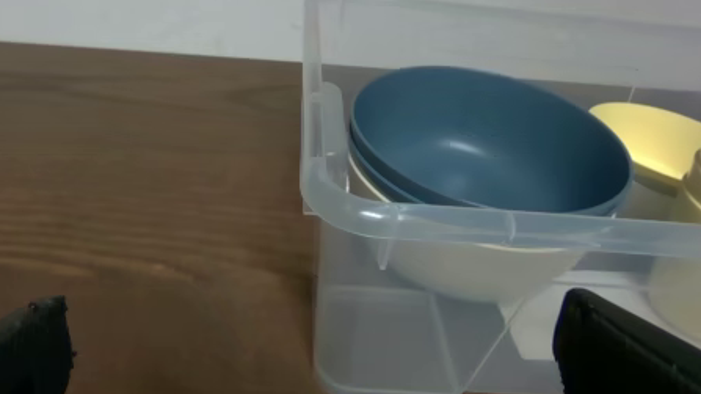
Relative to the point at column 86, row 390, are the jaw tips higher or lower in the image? higher
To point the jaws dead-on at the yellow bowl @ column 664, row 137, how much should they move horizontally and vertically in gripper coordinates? 29.4cm right and 10.7cm down
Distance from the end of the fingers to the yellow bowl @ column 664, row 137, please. 43.2cm
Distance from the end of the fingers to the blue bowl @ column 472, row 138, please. 31.0cm
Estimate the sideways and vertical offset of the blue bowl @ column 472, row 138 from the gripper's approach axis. 12.7cm right and 9.4cm down
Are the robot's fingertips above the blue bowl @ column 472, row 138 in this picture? no
